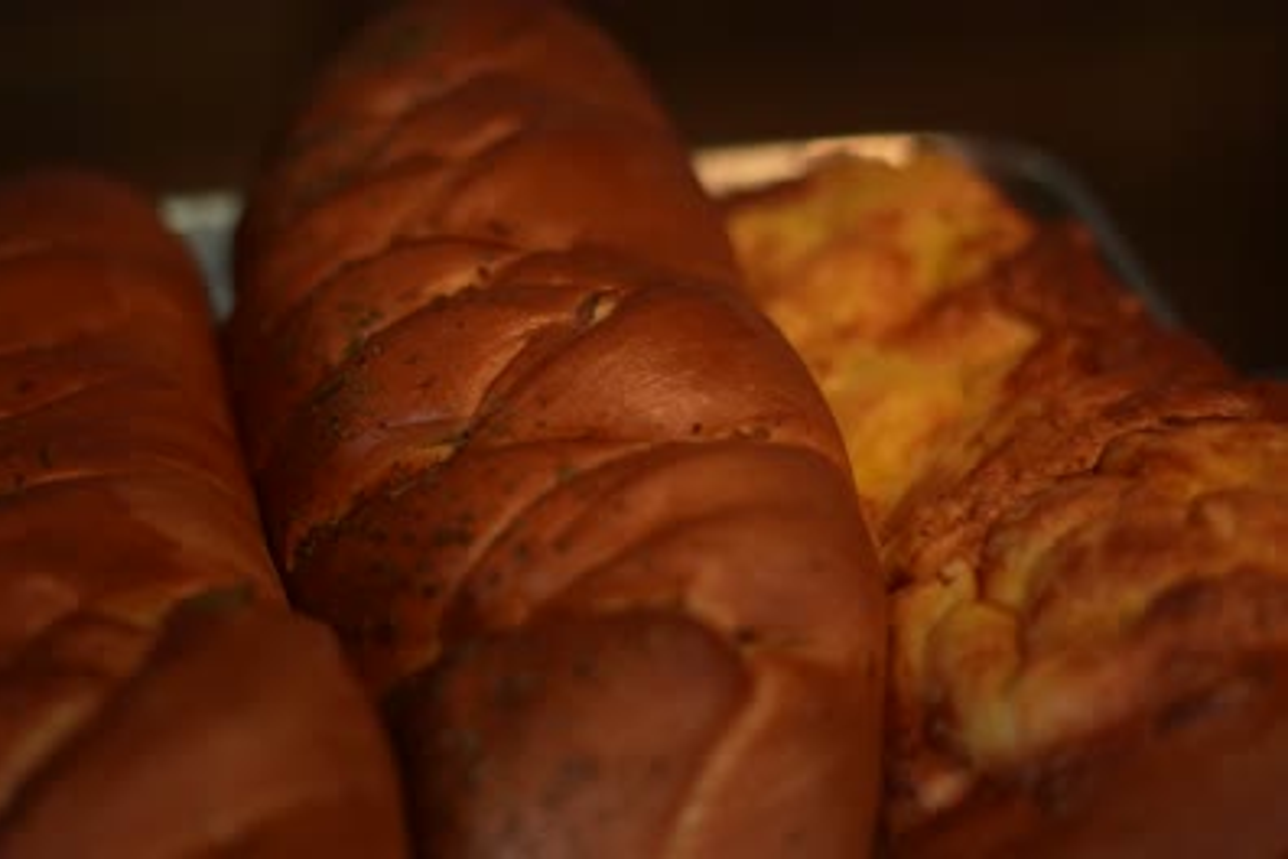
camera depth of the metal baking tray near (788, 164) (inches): 31
